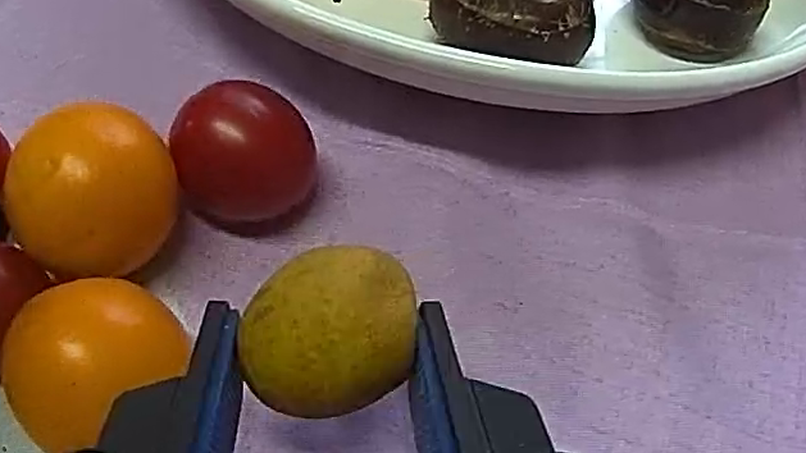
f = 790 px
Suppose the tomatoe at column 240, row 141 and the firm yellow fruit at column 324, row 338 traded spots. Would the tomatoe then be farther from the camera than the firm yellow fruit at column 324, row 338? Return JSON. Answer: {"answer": "no"}
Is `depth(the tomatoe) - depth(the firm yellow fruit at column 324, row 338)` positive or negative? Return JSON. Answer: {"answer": "positive"}
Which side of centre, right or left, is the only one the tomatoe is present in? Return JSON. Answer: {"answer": "left"}
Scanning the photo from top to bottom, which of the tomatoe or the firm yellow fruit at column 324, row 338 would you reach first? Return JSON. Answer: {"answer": "the tomatoe"}
